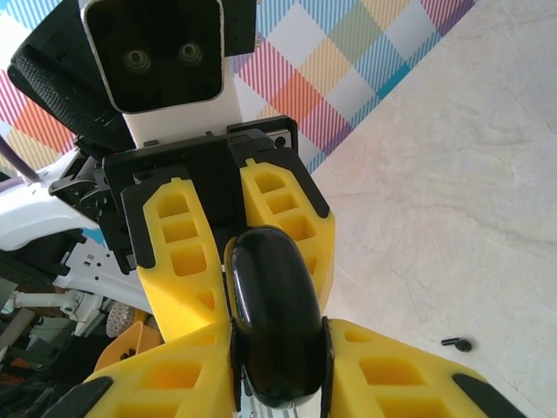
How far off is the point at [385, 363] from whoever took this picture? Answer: It's 6.9 cm away.
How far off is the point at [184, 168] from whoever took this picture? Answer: It's 13.9 cm away.
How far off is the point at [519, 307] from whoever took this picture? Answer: It's 34.7 cm away.
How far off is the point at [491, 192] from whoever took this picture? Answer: It's 43.2 cm away.
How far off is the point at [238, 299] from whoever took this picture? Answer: It's 8.5 cm away.
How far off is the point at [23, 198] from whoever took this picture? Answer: It's 32.0 cm away.
